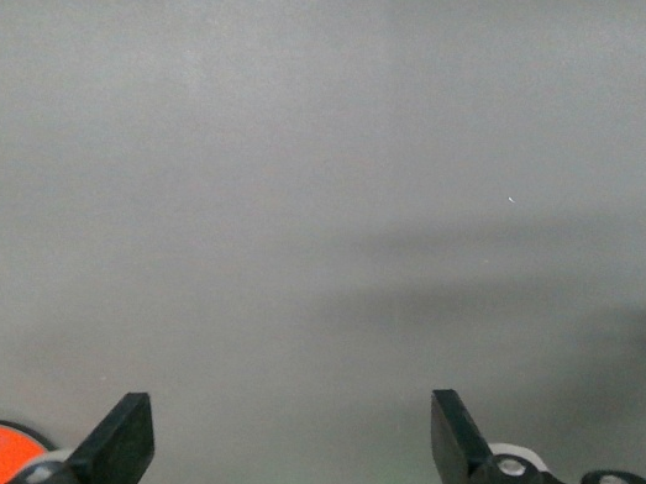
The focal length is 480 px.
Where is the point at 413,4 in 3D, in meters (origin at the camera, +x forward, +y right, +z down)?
(0.504, 0.096, -0.252)

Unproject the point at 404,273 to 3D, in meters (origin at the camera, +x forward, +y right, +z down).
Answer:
(0.576, 0.098, 0.038)

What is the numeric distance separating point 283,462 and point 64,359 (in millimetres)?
313

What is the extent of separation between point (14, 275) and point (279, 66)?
15.99 inches

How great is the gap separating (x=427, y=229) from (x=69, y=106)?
0.43 metres

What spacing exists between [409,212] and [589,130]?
0.22m

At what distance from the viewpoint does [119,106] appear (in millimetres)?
529

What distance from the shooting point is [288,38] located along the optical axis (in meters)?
0.51

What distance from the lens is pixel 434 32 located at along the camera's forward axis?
51.1 cm

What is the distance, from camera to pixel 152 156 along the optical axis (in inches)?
21.35

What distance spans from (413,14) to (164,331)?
1.534 ft

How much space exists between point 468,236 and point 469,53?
0.670 ft

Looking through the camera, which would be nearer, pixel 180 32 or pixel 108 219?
pixel 180 32

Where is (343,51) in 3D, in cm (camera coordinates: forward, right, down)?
(51.5, 2.3, -20.6)

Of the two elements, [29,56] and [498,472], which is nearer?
[498,472]

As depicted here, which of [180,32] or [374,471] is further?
[374,471]

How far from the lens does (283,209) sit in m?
0.56

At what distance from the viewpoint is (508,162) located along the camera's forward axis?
544 mm

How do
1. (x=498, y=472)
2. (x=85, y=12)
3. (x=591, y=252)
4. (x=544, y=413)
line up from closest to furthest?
(x=498, y=472), (x=85, y=12), (x=591, y=252), (x=544, y=413)

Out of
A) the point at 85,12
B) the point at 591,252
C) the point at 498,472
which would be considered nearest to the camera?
the point at 498,472

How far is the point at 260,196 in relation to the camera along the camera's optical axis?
1.817ft

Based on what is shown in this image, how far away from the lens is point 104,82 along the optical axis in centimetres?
52.3

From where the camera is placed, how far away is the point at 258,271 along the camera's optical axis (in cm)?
57.5
